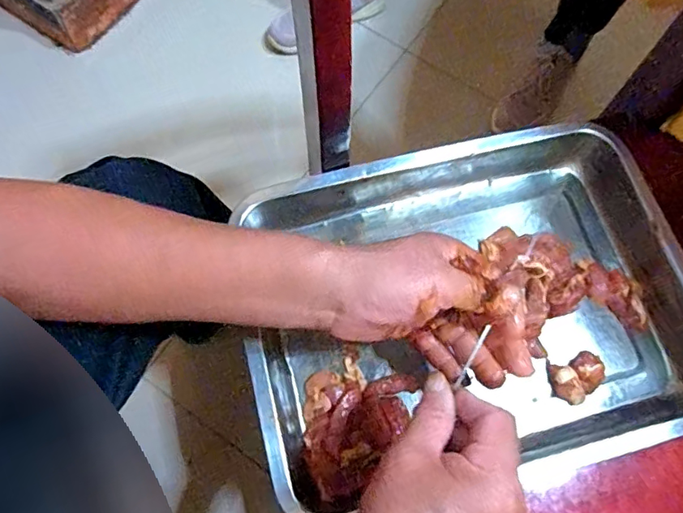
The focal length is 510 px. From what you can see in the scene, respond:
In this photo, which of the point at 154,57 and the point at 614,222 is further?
the point at 154,57

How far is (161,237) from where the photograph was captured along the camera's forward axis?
12.04 inches

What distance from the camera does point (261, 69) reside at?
1.015m

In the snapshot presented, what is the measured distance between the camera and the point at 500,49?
991 millimetres

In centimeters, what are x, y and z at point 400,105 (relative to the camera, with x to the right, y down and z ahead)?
(12.1, -30.9, 104.1)

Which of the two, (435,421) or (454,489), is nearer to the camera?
(454,489)

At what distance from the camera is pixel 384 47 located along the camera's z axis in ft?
3.488

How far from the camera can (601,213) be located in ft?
1.501

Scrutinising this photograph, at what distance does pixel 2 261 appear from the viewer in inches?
11.52

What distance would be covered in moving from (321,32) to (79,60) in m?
0.938

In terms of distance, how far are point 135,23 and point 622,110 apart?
0.944 meters

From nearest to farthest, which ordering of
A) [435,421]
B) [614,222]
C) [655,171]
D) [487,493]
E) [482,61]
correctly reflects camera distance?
1. [487,493]
2. [435,421]
3. [614,222]
4. [655,171]
5. [482,61]

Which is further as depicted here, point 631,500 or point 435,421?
point 631,500

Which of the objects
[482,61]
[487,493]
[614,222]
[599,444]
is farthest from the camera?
[482,61]

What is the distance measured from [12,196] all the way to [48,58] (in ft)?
3.098

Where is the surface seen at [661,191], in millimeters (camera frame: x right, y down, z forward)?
(327, -67, 517)

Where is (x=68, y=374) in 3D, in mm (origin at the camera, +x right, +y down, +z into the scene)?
(-197, 85, 366)

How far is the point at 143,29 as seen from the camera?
1046mm

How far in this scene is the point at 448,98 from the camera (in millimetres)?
1024

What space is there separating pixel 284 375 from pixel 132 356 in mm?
118

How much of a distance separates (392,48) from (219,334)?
68.5 centimetres

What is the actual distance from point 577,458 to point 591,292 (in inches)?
5.46

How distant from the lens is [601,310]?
42.6 cm
